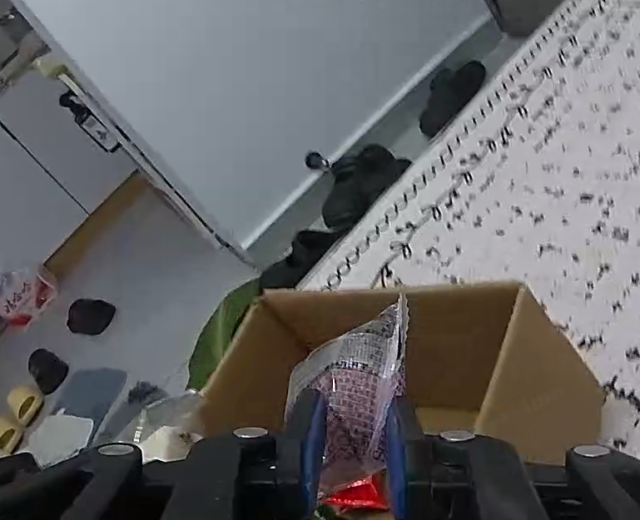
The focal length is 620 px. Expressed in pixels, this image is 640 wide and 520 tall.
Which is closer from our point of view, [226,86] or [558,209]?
[558,209]

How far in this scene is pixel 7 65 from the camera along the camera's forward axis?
7.325ft

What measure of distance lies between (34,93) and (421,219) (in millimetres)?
2245

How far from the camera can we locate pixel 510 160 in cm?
41.7

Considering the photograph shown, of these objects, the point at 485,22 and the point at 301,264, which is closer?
the point at 301,264

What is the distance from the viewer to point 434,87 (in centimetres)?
148.2

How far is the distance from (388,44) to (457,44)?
0.212 metres

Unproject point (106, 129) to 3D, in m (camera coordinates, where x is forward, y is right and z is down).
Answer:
(1.514, -0.554, -0.335)

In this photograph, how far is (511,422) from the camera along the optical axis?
0.186 meters

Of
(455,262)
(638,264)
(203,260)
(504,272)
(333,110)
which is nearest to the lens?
(638,264)

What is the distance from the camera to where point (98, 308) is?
182.8cm

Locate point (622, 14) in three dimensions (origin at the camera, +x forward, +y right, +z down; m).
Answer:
(0.431, 0.242, -0.200)

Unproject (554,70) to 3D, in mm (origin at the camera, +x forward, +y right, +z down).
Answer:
(444, 182, -149)

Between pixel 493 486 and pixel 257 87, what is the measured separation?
1.352m

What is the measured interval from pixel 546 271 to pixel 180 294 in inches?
55.94

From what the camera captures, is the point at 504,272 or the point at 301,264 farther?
the point at 301,264

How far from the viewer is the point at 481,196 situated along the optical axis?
410 mm

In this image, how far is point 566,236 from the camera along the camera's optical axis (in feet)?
1.096

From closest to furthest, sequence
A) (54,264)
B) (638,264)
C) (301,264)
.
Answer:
(638,264)
(301,264)
(54,264)

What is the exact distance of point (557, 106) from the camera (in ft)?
1.373

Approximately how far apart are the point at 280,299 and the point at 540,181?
19.3 cm

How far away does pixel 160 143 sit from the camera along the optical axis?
1304 mm

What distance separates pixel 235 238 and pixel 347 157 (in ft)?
1.051
